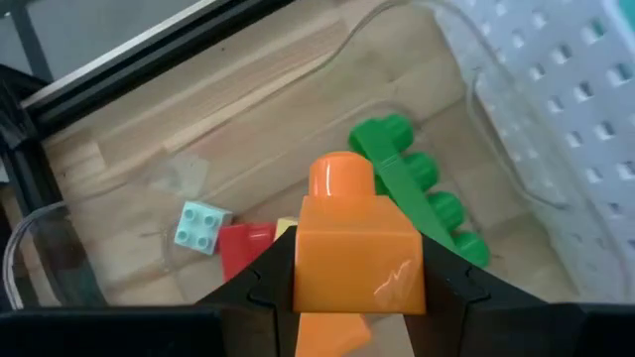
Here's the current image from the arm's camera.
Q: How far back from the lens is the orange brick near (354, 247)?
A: 7.6 cm.
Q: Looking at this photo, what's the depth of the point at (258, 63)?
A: 26.4 cm.
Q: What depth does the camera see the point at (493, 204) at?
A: 23.5 cm.
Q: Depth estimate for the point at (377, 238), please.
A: 7.7 cm.
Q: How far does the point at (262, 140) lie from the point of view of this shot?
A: 25.9 cm.
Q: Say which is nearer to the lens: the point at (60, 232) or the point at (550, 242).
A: The point at (550, 242).
